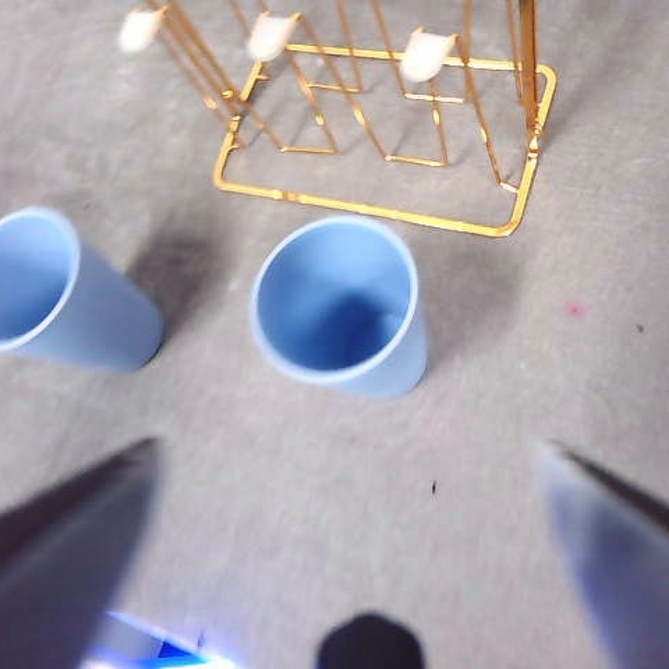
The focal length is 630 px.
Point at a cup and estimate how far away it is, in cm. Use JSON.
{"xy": [34, 293], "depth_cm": 40.6}
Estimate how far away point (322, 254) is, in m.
0.336
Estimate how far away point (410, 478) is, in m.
0.367
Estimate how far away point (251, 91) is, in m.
0.489
